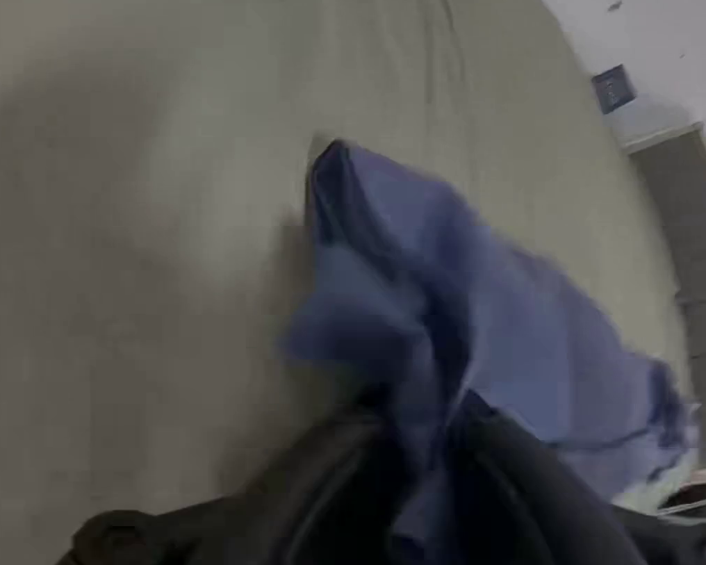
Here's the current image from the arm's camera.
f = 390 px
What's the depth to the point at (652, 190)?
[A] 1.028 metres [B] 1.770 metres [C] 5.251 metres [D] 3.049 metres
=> A
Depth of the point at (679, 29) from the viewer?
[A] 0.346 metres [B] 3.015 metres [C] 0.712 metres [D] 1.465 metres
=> C
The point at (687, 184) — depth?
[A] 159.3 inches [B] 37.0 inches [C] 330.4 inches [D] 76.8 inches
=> B
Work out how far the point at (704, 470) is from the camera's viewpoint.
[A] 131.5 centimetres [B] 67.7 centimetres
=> B
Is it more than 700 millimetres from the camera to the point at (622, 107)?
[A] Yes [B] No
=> A
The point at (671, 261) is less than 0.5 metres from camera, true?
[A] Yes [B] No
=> B
